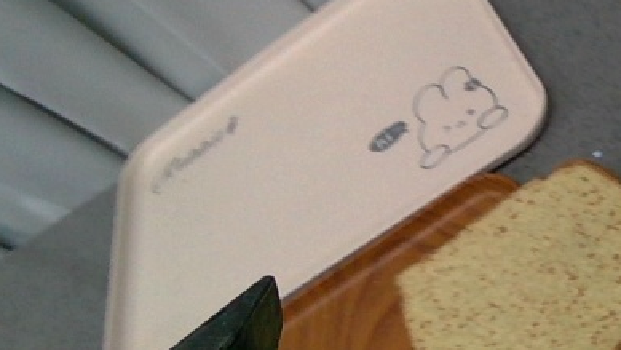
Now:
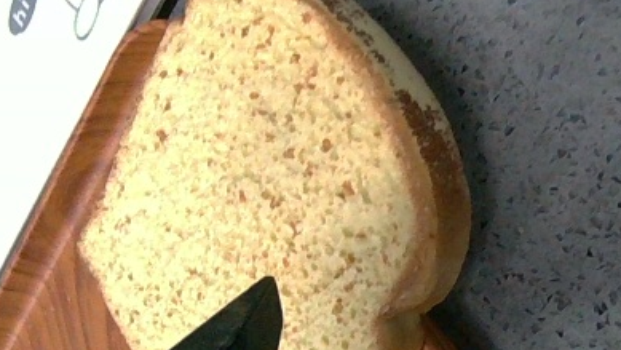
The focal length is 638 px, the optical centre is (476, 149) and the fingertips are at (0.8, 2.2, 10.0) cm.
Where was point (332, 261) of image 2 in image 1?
[600, 312]
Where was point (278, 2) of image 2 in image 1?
[610, 187]
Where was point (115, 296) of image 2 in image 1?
[414, 310]
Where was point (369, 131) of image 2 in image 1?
out of view
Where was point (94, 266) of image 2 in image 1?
[404, 290]
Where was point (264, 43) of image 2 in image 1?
[594, 202]
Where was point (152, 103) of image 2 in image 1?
[502, 212]
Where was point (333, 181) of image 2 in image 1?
[614, 274]
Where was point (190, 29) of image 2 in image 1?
[548, 184]
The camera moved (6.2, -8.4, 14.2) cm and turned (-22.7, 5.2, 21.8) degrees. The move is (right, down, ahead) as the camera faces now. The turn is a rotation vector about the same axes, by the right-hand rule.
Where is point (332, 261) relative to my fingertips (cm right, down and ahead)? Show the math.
Same point in image 1: (600, 312)
Lens distortion: small
Without the rotation = (600, 312) rotated by (22.7, -5.2, -21.8) degrees = (543, 15)
Shift in y = 15 - 261 = -246 px
Pixels from centre = 15 - 149 = -134 px
Depth = (focal length * move down - pixels from centre * move ahead) / shift = (638 * (-8.4) - (-134) * 14.2) / (-246) = (-5359.2 - (-1902.8)) / (-246) = -3456.4 / (-246) = 14.1 cm
Right of the camera = (x - centre x) * depth / focal length = (332 - 476) * 14.1 / 638 = -3.2 cm
Down from the camera = (y - centre y) * depth / focal length = (261 - 149) * 14.1 / 638 = 2.5 cm
From the fingertips = (right, down, depth) - fingertips = (-3.2, 2.5, 14.1) - (0.8, 2.2, 10.0) = (-4.0, 0.3, 4.1) cm
Would the fingertips close on that exact spot? no
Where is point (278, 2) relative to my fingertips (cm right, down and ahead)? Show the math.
Same point in image 1: (610, 187)
Lens distortion: small
Without the rotation = (610, 187) rotated by (22.7, -5.2, -21.8) degrees = (513, -113)
Shift in x = 513 - 278 = 235 px
Pixels from centre = 513 - 476 = 37 px
Depth = (focal length * move right - pixels from centre * move ahead) / shift = (638 * 6.2 - 37 * 14.2) / 235 = (3955.6 - 525.4) / 235 = 3430.2 / 235 = 14.6 cm
Right of the camera = (x - centre x) * depth / focal length = (278 - 476) * 14.6 / 638 = -4.5 cm
Down from the camera = (y - centre y) * depth / focal length = (2 - 149) * 14.6 / 638 = -3.4 cm
From the fingertips = (right, down, depth) - fingertips = (-4.5, -3.4, 14.6) - (0.8, 2.2, 10.0) = (-5.3, -5.6, 4.6) cm
Would the fingertips close on that exact spot? no
